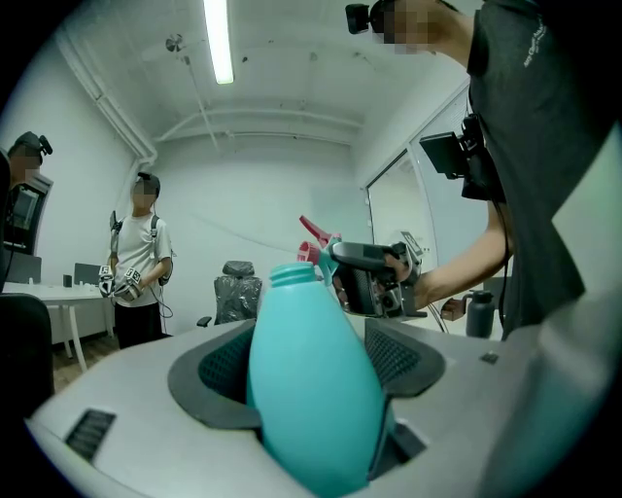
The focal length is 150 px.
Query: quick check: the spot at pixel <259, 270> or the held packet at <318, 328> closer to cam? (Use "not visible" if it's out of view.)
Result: not visible
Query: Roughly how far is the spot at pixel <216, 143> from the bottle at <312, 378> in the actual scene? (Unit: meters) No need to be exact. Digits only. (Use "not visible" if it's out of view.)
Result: 3.2
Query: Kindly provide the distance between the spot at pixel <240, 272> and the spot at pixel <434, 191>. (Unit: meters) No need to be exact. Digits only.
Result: 2.2
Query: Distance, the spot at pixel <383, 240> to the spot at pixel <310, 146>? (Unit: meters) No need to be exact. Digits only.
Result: 2.3
